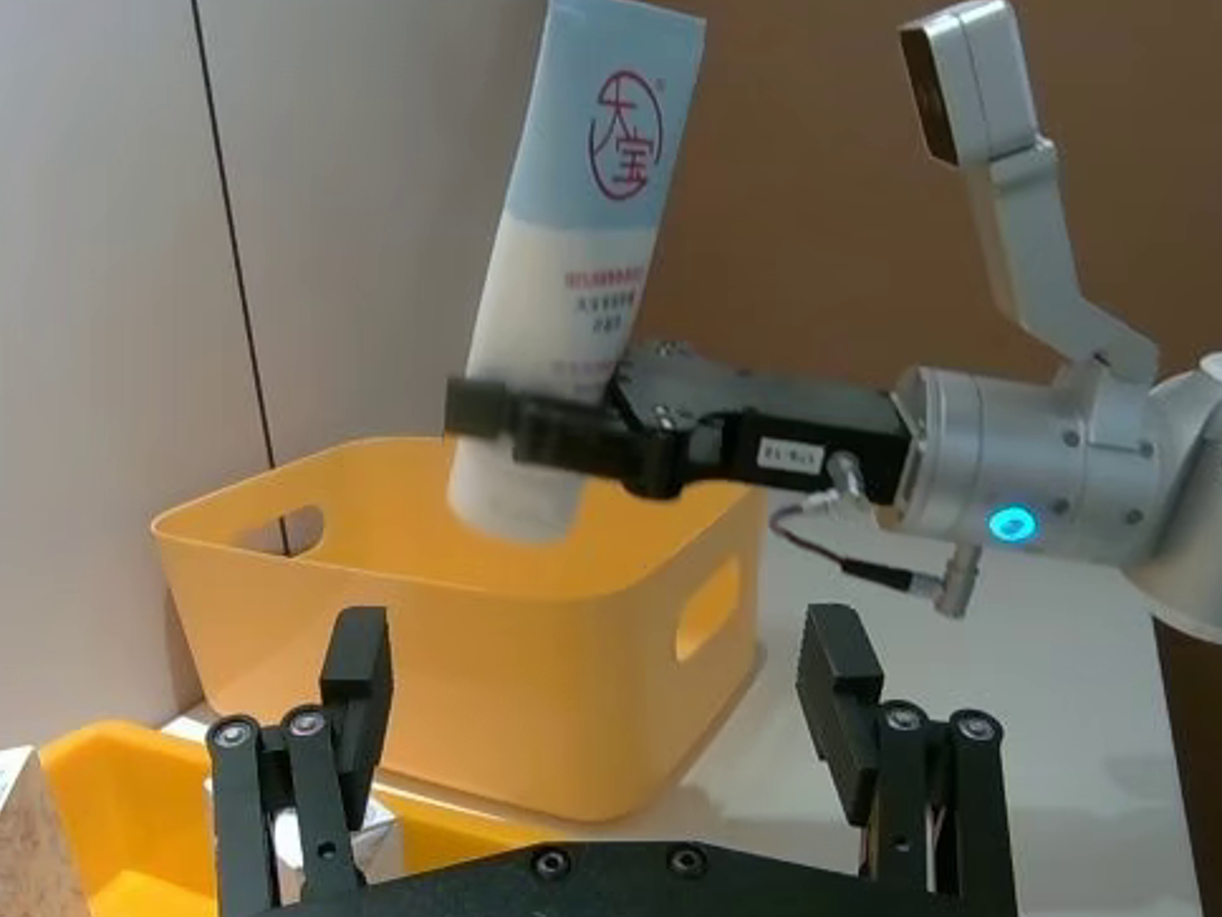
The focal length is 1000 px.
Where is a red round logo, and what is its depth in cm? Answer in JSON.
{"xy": [624, 132], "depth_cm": 28.6}
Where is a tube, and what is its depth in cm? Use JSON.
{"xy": [619, 61], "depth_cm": 27.6}
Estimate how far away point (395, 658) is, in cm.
44.9
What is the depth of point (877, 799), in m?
0.15
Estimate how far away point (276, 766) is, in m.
0.16
